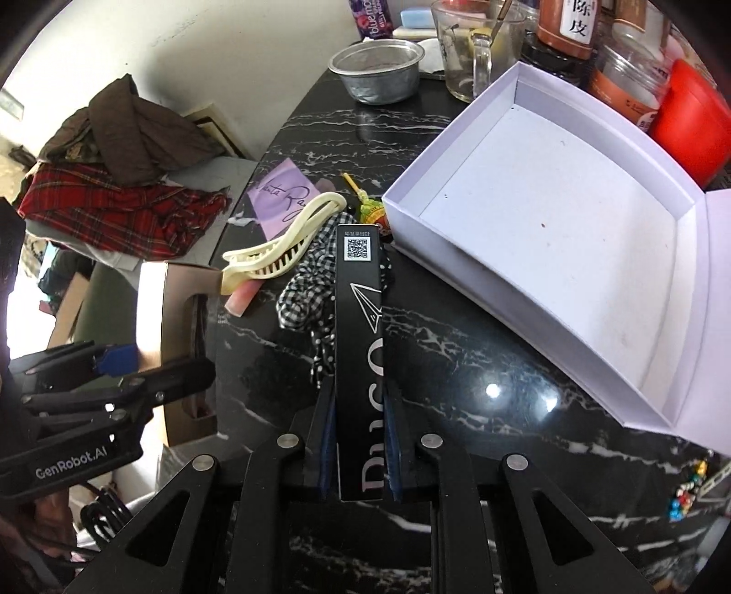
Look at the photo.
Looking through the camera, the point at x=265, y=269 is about 188 mm away.
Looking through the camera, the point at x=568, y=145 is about 175 mm away.
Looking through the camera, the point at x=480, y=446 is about 151 mm away.
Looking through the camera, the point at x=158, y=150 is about 504 mm away.
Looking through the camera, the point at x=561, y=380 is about 146 mm away.
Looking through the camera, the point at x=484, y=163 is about 190 mm away.
